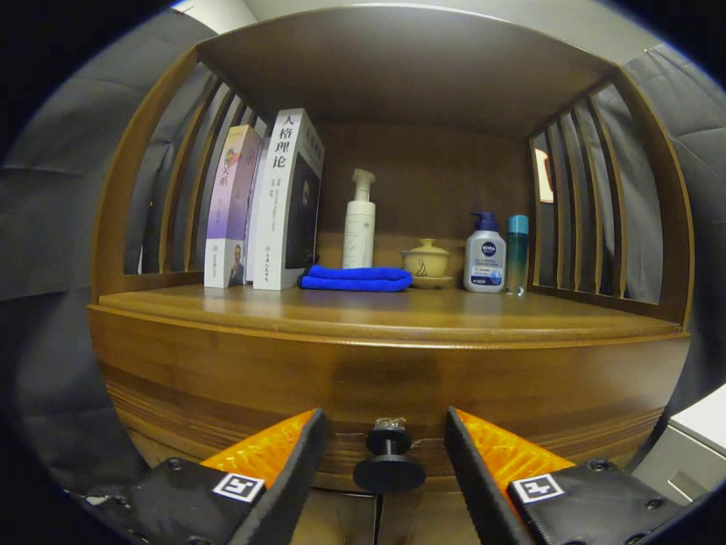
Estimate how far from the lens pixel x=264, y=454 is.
Pixel x=264, y=454 sits about 8.9 centimetres away.

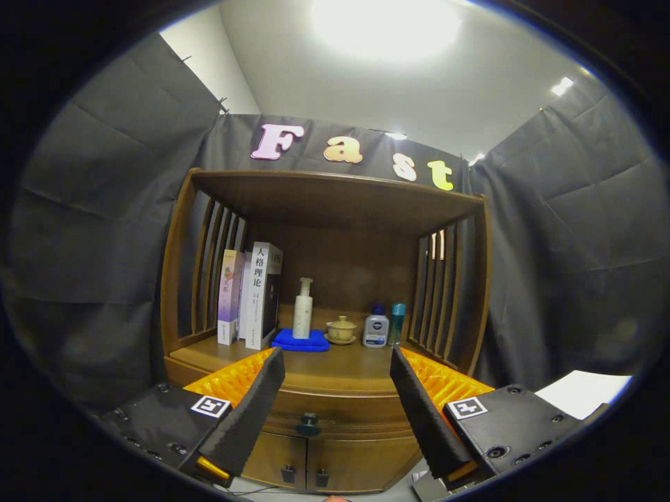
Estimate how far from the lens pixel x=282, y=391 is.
Pixel x=282, y=391 sits about 27.8 centimetres away.

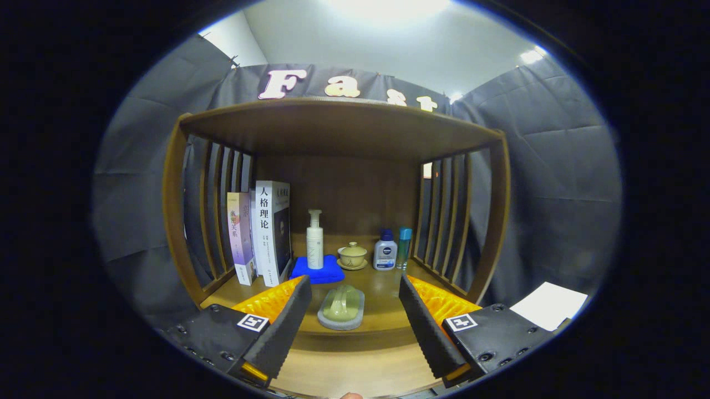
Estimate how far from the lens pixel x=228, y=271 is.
Pixel x=228, y=271 sits about 33.8 centimetres away.

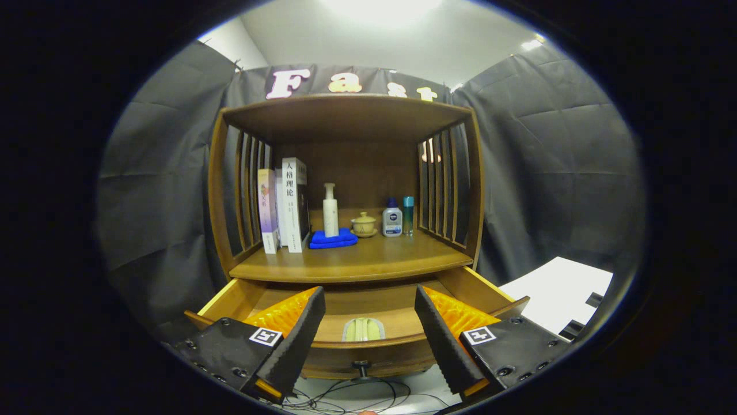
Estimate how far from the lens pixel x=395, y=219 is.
Pixel x=395, y=219 sits about 59.2 centimetres away.

